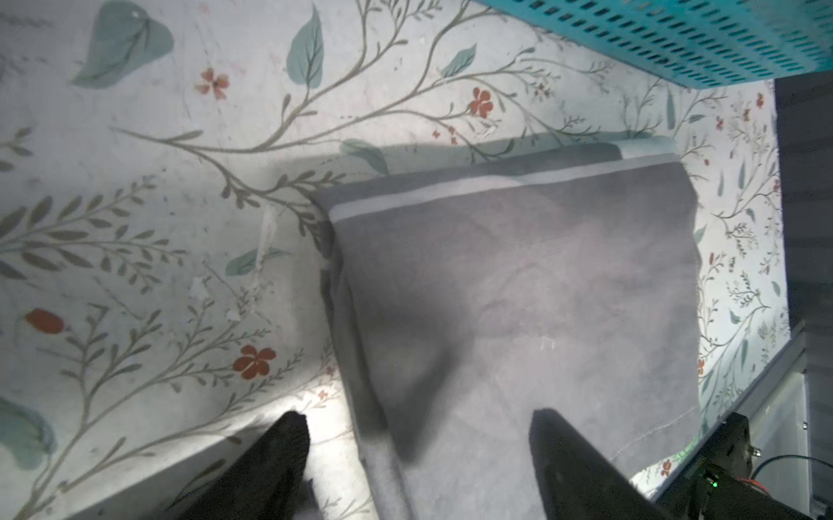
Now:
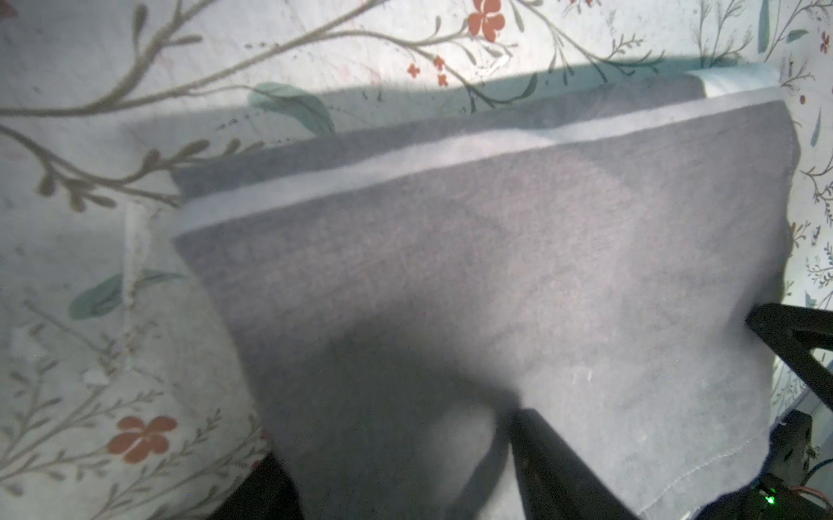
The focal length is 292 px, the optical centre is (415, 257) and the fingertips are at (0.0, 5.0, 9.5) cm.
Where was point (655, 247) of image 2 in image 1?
[595, 257]
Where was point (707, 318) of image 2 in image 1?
[640, 313]
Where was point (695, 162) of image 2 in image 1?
[617, 201]
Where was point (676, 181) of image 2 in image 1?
[605, 213]
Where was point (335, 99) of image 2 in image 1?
[389, 150]
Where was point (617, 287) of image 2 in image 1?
[569, 283]
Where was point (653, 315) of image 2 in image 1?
[599, 308]
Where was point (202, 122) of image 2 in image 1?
[312, 160]
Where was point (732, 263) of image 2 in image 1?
[654, 273]
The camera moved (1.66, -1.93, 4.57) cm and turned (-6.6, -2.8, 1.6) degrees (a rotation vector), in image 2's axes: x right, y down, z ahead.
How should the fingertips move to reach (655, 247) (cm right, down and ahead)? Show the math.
Match in image 1: (595, 257)
Lens distortion: small
Without the rotation = (595, 257) rotated by (6.6, 2.8, -1.6) degrees = (616, 217)
Shift in x = 616 - 655 = -39 px
Pixels from centre = 616 - 415 = 201 px
Depth = (focal length * move right - pixels from centre * move ahead) / shift = (292 * 1.66 - 201 * 4.57) / (-39) = (484.72 - 918.57) / (-39) = -433.85 / (-39) = 11.1 cm
Right of the camera = (x - centre x) * depth / focal length = (655 - 415) * 11.1 / 292 = 9.1 cm
Down from the camera = (y - centre y) * depth / focal length = (247 - 257) * 11.1 / 292 = -0.4 cm
From the fingertips = (right, down, depth) - fingertips = (9.1, -0.4, 11.1) - (0.0, 5.0, 9.5) = (9.1, -5.4, 1.6) cm
Between the fingers? no
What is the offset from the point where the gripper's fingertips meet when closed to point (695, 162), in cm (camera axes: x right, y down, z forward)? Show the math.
Match in image 1: (617, 201)
Lens distortion: small
Without the rotation = (617, 201) rotated by (6.6, 2.8, -1.6) degrees = (643, 156)
Shift in x = 643 - 695 = -52 px
Pixels from centre = 643 - 415 = 228 px
Depth = (focal length * move right - pixels from centre * move ahead) / shift = (292 * 1.66 - 228 * 4.57) / (-52) = (484.72 - 1041.96) / (-52) = -557.24 / (-52) = 10.7 cm
Right of the camera: about 10.3 cm
Down from the camera: about -3.3 cm
From the fingertips = (right, down, depth) - fingertips = (10.3, -3.3, 10.7) - (0.0, 5.0, 9.5) = (10.3, -8.3, 1.2) cm
Between the fingers? no
